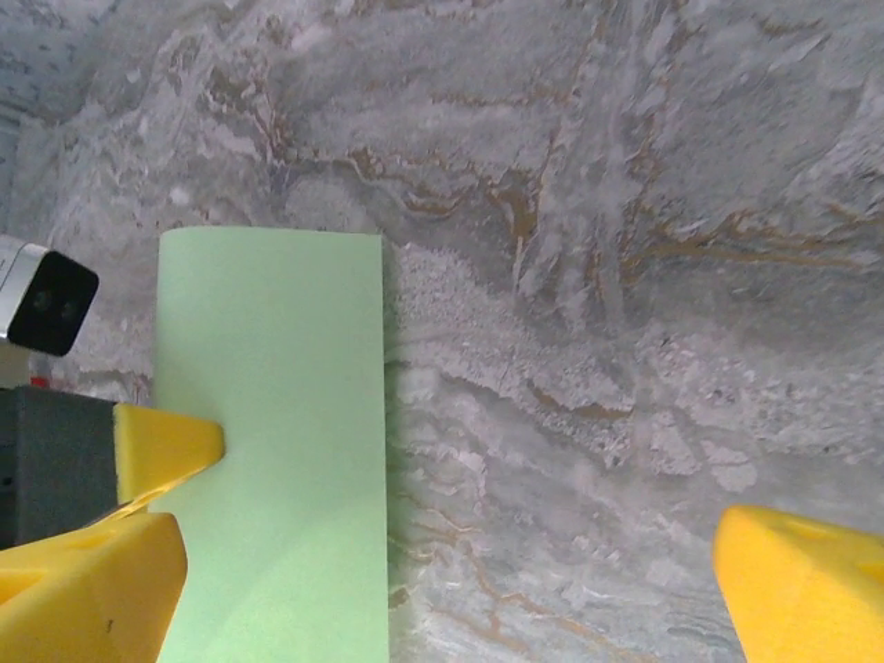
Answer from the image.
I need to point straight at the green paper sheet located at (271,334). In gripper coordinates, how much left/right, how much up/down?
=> 72 millimeters left; 25 millimeters down.
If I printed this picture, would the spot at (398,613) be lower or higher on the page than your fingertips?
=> Lower.
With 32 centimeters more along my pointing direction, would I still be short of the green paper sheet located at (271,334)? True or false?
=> false
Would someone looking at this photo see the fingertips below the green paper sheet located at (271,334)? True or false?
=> True.
